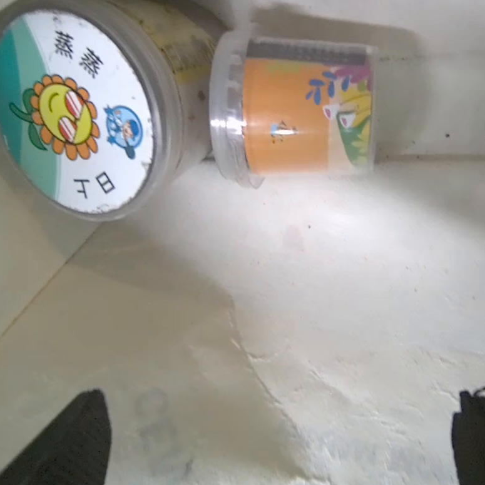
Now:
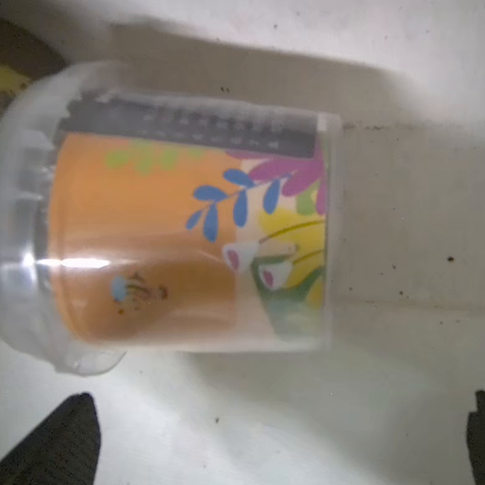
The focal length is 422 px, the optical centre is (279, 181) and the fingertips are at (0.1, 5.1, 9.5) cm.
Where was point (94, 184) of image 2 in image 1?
[262, 80]
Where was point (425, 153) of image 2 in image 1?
[432, 72]
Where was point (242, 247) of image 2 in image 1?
[332, 107]
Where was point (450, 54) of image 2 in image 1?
[445, 12]
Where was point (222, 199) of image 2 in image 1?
[322, 85]
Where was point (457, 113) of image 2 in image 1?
[450, 47]
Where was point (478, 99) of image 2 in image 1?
[462, 38]
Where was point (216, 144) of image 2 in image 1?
[317, 61]
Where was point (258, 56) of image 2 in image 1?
[333, 17]
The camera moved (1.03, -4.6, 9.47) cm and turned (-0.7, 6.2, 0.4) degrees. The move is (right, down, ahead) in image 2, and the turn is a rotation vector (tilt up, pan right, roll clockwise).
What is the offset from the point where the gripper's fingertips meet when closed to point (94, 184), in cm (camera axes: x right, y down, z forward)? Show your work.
Match in image 1: (262, 80)
Lens distortion: small
With the camera's turn undone = (262, 80) rotated by (0.7, -6.2, -0.4) degrees = (215, 74)
Shift in x = 215 - 94 = 121 px
Pixels from centre = 215 - 279 = -64 px
Depth = (focal length × move right - pixels from centre × move ahead) / shift = (422 × 1.03 - (-64) × 9.47) / 121 = (434.66 - (-606.08)) / 121 = 1040.74 / 121 = 8.6 cm
Right of the camera = (x - centre x) × depth / focal length = (94 - 279) × 8.6 / 422 = -3.8 cm
Down from the camera = (y - centre y) × depth / focal length = (184 - 181) × 8.6 / 422 = 0.1 cm
From the fingertips = (right, down, depth) - fingertips = (-3.8, 0.1, 8.6) - (0.1, 5.1, 9.5) = (-3.9, -5.0, -0.9) cm
If I closed now, would that point be between the fingertips? no
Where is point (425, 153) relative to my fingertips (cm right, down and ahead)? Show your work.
Match in image 1: (432, 72)
Lens distortion: small, but non-square pixels can throw off triangulation
Depth ≈ 11.9 cm
Right of the camera = (x - centre x) × depth / focal length = (425 - 279) × 11.9 / 422 = 4.1 cm
Down from the camera = (y - centre y) × depth / focal length = (153 - 181) × 11.9 / 422 = -0.8 cm
From the fingertips = (right, down, depth) - fingertips = (4.1, -0.8, 11.9) - (0.1, 5.1, 9.5) = (4.0, -5.9, 2.4) cm
If I closed now, would that point be between the fingertips? no
